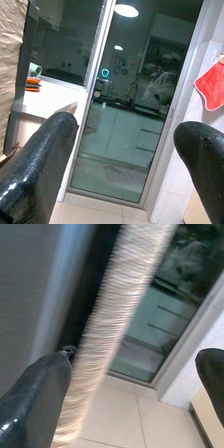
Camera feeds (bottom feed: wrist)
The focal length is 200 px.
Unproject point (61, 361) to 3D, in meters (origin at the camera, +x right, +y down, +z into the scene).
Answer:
(-0.021, 0.011, 0.086)

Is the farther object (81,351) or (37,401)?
(81,351)

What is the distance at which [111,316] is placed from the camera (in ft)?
0.330

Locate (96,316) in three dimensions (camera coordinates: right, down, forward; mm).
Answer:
(-8, -10, 102)

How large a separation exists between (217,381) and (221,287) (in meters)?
1.180

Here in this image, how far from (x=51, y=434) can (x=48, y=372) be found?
0.026 metres

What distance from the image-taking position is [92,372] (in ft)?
0.383

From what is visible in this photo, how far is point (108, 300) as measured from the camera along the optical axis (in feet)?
0.318

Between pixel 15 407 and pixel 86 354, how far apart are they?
56 mm

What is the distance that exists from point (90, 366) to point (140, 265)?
6.2 centimetres

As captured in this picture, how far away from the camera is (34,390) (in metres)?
0.065

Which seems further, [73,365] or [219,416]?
[73,365]

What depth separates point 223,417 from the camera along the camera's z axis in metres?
0.075

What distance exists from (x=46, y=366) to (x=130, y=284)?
0.053 m

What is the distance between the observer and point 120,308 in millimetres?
100

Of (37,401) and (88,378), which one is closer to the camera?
(37,401)

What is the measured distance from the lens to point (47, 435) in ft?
0.243

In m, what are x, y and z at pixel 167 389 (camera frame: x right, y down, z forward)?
(0.358, 0.343, 1.274)

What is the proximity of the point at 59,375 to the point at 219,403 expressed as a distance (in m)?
0.066

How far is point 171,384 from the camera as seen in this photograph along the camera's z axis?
49.45 inches

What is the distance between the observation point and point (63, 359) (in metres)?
0.088
